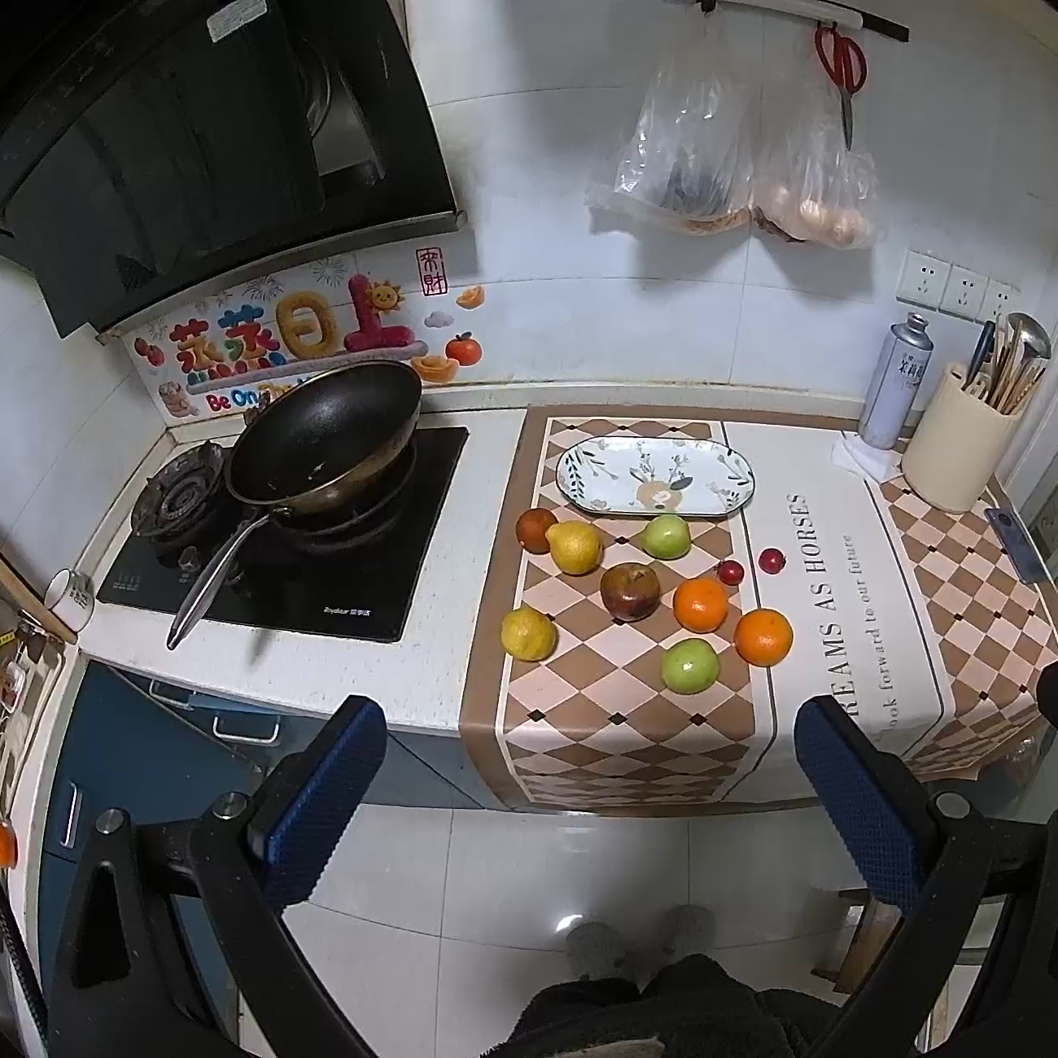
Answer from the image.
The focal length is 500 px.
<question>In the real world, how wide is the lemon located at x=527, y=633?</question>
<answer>A grasp on the lemon located at x=527, y=633 requires a jaw opening of about 6.0 cm.</answer>
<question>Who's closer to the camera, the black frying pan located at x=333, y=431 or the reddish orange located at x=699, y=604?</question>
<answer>The nearer to the camera, of the black frying pan located at x=333, y=431 and the reddish orange located at x=699, y=604, is the reddish orange.</answer>
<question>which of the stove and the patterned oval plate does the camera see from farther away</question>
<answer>Between the patterned oval plate and the stove, the one that lies farther from the camera is the patterned oval plate.</answer>
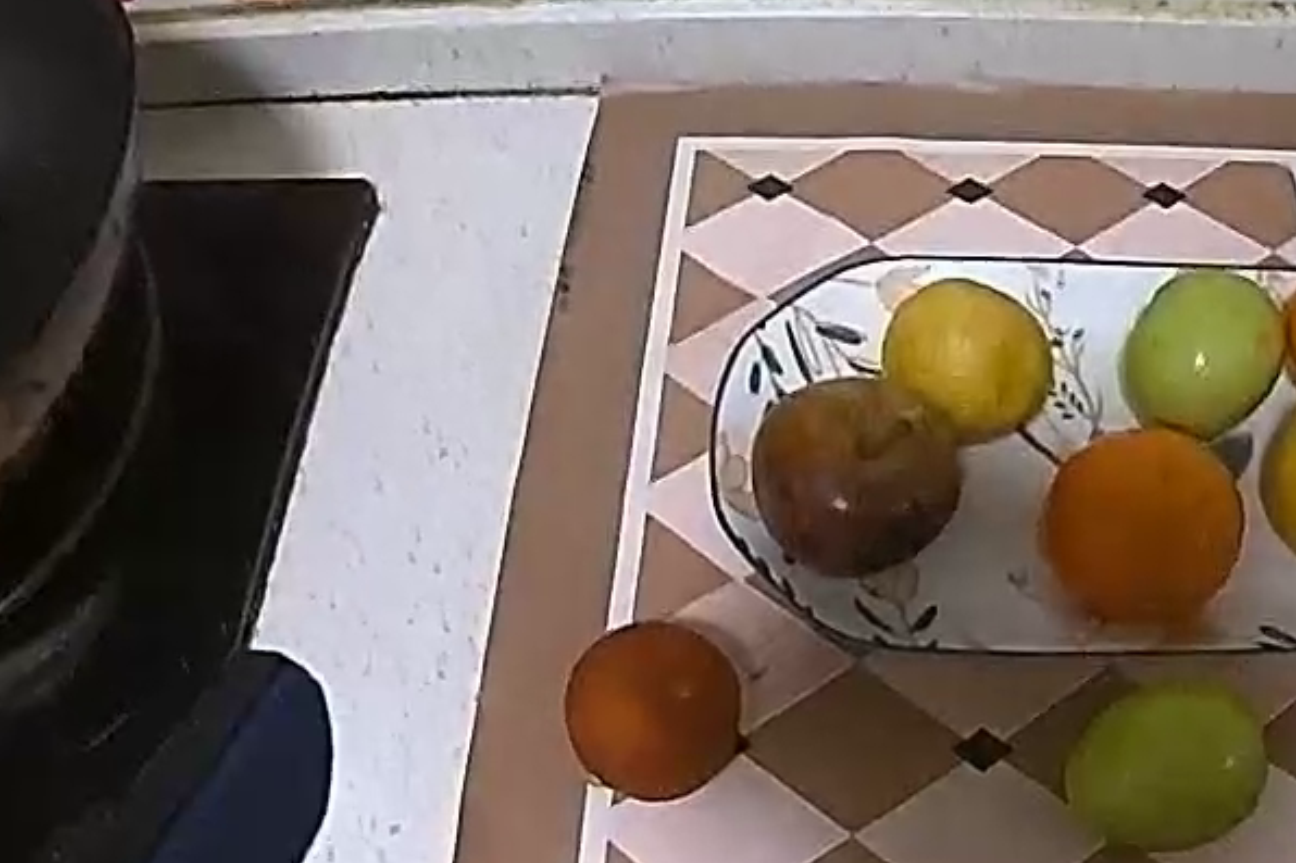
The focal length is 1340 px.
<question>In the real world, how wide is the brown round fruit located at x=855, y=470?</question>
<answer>A grasp on the brown round fruit located at x=855, y=470 requires a jaw opening of about 6.4 cm.</answer>
